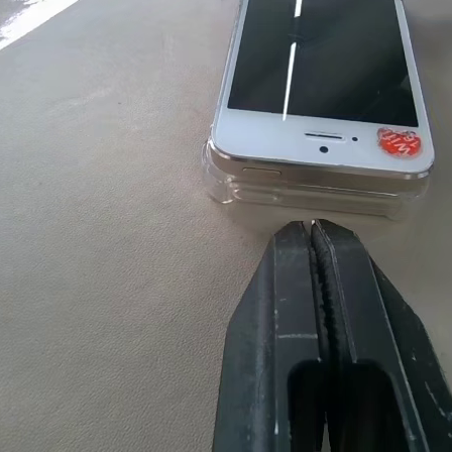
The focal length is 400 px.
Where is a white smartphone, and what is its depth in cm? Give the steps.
Position in the image: (322, 93)
Edges: (227, 62), (417, 74)
Size in pixels = √((417 − 227)² + (74 − 62)²) = 190 px
Physical size ≈ 5.6 cm
Distance from the camera = focal length × physical size ÷ size in pixels = 400 × 5.6 ÷ 190 = 11.8 cm
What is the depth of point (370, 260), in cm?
7.8
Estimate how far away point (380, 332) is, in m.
0.060
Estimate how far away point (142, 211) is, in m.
0.105
